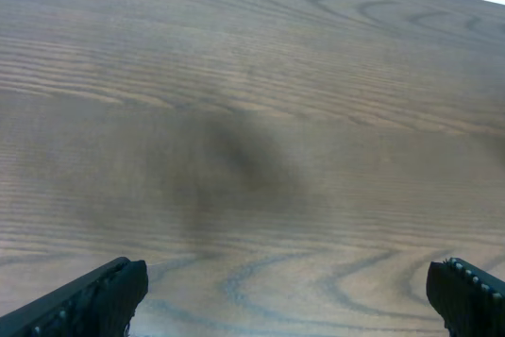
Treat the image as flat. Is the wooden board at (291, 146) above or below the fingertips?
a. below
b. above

b

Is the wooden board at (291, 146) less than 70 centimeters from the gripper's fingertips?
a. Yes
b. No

a

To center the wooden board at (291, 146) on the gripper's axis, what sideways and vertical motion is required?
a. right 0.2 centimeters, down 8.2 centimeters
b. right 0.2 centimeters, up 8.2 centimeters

a

